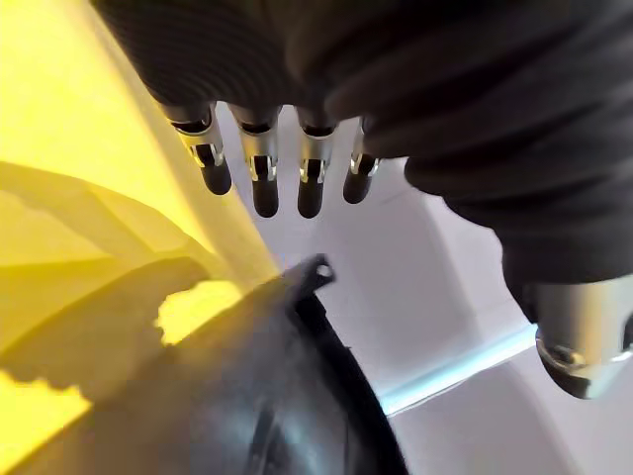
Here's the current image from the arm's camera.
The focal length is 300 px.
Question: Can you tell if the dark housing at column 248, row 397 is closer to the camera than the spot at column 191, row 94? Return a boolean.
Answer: False

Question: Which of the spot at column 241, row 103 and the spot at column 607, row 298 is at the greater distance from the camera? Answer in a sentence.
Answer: Of the spot at column 241, row 103 and the spot at column 607, row 298, the more distant from the viewpoint is the spot at column 607, row 298.

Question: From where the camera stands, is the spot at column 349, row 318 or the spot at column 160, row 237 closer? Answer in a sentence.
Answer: Between the spot at column 349, row 318 and the spot at column 160, row 237, the one that comes first in depth is the spot at column 160, row 237.

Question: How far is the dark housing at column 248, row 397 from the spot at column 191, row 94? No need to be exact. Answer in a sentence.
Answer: The segment joining the dark housing at column 248, row 397 and the spot at column 191, row 94 has a length of 92mm.

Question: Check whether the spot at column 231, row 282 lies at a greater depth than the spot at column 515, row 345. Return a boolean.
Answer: False

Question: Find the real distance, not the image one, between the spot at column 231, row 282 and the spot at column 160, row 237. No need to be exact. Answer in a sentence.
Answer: As the crow flies, the spot at column 231, row 282 to the spot at column 160, row 237 is 55mm.

